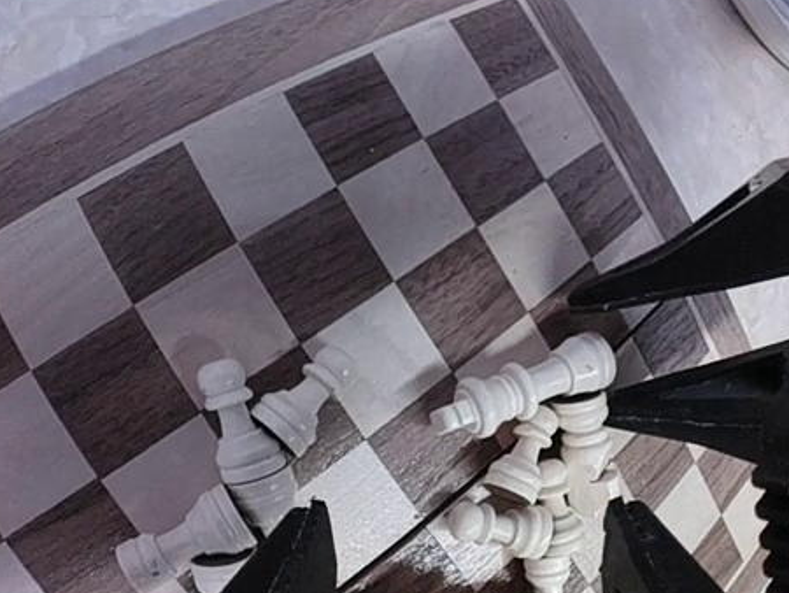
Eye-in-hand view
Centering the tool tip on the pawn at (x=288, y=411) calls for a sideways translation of 0.039 m to the left.
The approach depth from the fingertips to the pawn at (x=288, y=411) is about 0.038 m.
